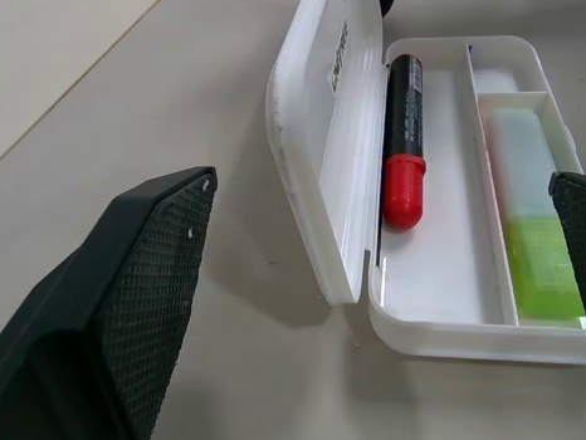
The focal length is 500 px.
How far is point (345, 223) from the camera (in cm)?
15.6
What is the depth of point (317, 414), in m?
0.151
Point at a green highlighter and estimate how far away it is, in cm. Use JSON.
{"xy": [546, 291], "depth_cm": 16.2}
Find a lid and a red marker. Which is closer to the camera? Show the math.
Lid: pixel (317, 171), depth: about 12.3 cm
Red marker: pixel (406, 166), depth: about 20.5 cm
Compare the depths: 12.3 < 20.5
Answer: lid
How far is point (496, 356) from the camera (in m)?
0.151
